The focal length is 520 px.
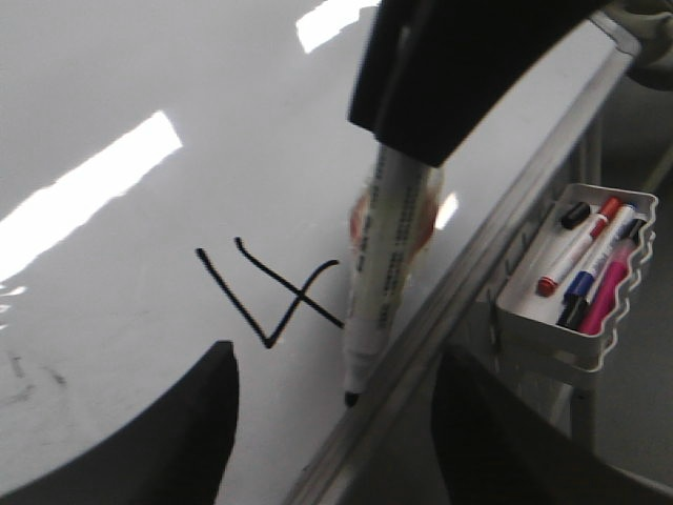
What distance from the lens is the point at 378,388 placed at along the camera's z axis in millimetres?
232

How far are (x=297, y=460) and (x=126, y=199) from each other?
13.3 centimetres

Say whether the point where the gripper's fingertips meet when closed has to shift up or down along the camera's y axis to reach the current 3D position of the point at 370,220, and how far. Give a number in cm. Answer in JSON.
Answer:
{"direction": "up", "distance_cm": 3.6}

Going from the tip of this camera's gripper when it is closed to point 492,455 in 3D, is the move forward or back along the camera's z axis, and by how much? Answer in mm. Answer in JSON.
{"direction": "back", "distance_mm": 35}

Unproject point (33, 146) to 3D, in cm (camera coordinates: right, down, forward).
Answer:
(-13.1, -3.7, 22.6)

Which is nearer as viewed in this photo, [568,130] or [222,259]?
[222,259]

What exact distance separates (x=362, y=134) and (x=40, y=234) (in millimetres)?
168

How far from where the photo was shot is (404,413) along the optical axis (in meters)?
0.226

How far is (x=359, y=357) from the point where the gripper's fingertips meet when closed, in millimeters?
53

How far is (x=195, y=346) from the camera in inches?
8.43

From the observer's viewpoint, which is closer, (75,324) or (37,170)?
(75,324)

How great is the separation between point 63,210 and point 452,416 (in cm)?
18.7

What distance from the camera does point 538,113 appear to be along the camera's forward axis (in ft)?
1.192

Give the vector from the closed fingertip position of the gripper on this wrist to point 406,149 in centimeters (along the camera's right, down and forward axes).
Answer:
(1.8, -5.4, 1.8)

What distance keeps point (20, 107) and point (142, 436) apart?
21.0 cm

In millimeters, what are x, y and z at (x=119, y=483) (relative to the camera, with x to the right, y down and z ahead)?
(-26, 30, 63)

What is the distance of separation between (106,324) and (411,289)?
0.463 feet

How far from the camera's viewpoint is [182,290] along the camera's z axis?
22.2 cm

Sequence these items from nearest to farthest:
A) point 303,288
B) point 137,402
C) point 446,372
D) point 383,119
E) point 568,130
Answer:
point 446,372 → point 383,119 → point 137,402 → point 303,288 → point 568,130

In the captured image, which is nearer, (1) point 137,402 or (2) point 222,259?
(1) point 137,402

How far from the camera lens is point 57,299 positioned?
204mm

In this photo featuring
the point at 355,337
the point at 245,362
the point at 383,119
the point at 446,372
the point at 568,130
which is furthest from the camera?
the point at 568,130

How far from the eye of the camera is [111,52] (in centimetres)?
26.0

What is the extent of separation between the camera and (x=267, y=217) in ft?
0.826

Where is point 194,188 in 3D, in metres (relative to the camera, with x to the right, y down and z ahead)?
(-0.067, -0.020, 0.245)

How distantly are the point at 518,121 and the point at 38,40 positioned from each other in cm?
28.5

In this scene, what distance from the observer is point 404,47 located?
0.125 m
